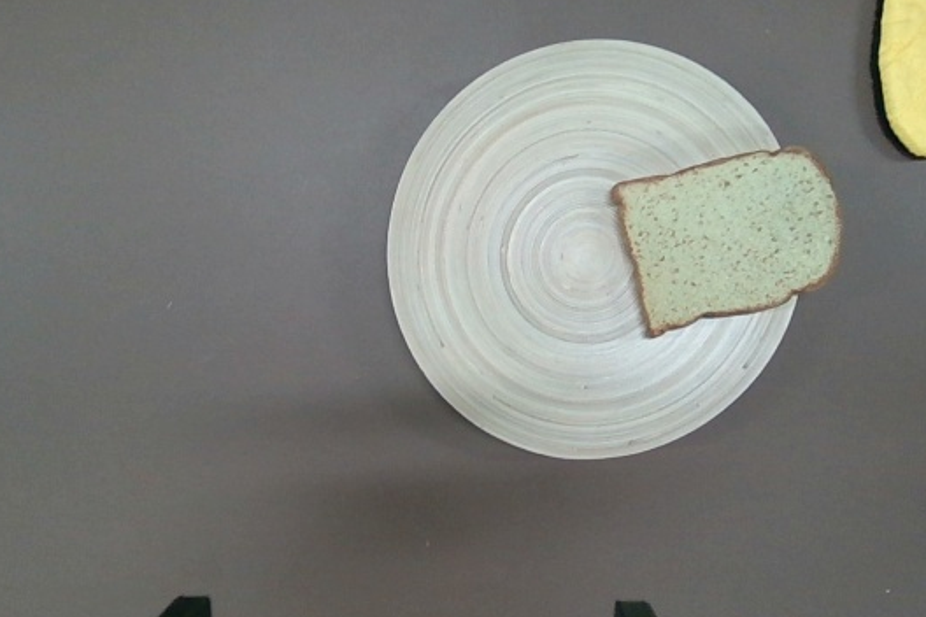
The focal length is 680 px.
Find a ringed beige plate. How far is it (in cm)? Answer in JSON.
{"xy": [514, 295], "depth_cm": 51.7}
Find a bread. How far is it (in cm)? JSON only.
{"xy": [737, 234], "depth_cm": 47.7}
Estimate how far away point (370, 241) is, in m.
0.524
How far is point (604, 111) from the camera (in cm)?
48.8
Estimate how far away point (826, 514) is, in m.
0.555
